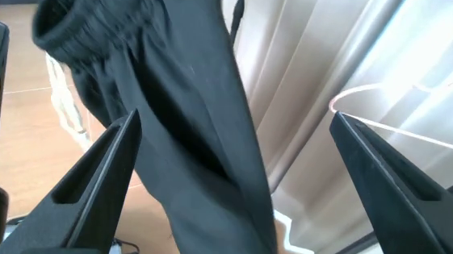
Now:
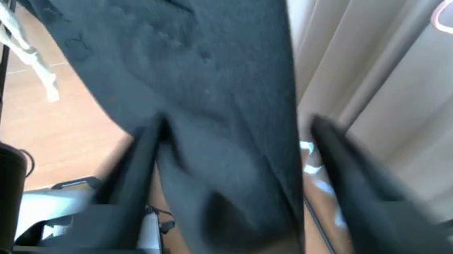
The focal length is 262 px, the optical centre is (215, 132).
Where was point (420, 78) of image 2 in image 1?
hidden
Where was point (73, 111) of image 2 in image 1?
[29, 142]
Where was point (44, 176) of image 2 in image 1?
out of view
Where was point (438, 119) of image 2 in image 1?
hidden
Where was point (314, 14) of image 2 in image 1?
[264, 65]
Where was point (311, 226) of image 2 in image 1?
hidden
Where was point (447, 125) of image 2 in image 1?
hidden
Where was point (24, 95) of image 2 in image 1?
out of view
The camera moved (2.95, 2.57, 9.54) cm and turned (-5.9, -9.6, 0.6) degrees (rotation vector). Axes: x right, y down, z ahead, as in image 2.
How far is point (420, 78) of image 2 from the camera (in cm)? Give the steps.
Same point in image 1: hidden, so can't triangulate
Depth ≈ 63.0 cm
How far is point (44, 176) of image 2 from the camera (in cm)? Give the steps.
Same point in image 1: out of view, so can't triangulate
Depth ≈ 116.8 cm
